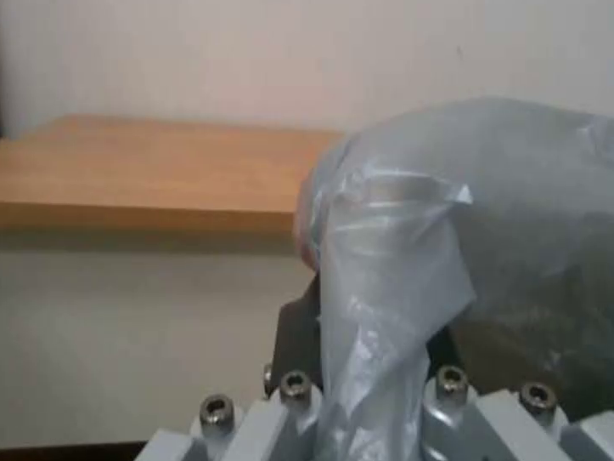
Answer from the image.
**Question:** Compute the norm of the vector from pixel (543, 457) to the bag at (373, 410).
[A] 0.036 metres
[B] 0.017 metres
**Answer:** A

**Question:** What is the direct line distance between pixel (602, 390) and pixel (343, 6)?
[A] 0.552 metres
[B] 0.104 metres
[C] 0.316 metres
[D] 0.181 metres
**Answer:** A

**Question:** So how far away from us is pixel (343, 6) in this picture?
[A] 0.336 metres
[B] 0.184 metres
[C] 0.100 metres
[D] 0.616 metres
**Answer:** D

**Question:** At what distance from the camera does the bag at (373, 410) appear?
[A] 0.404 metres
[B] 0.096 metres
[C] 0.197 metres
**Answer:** B

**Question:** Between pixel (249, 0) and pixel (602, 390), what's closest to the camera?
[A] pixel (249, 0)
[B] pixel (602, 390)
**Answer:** B

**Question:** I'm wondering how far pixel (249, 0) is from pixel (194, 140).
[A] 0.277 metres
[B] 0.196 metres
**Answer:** B

